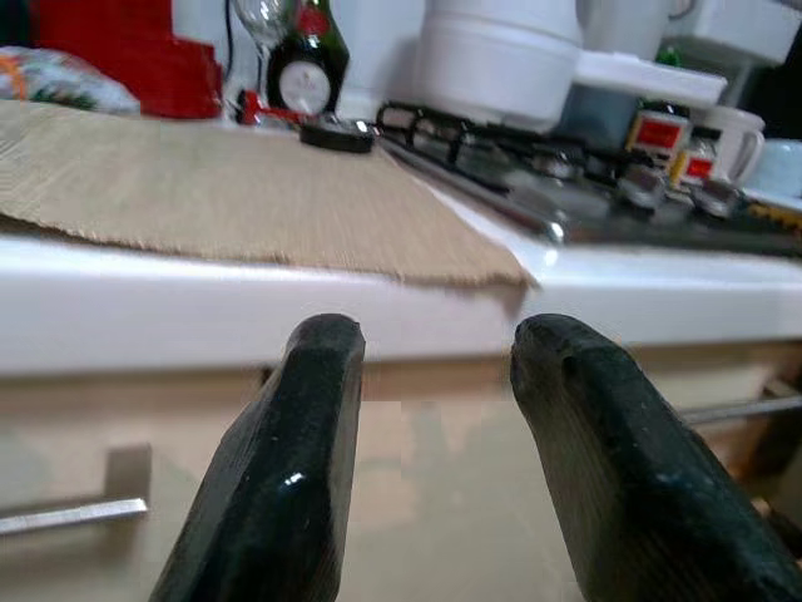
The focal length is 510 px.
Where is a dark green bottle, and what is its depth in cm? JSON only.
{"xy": [307, 65], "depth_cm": 57.9}
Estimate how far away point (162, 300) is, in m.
0.165
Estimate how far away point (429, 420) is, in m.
0.254
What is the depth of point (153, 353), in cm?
17.2
